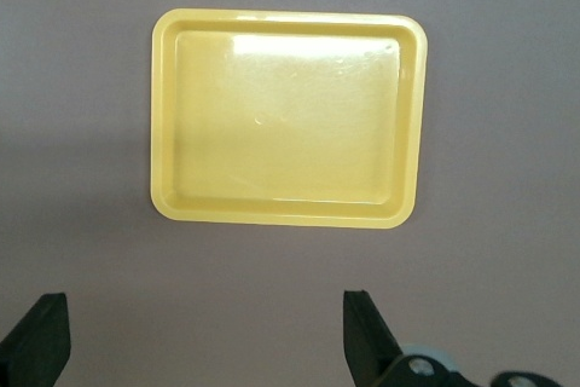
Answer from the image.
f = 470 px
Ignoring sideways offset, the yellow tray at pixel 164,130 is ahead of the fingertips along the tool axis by 43.2 cm.
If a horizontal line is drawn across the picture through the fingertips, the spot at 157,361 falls below it.
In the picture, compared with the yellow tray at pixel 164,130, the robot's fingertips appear lower.
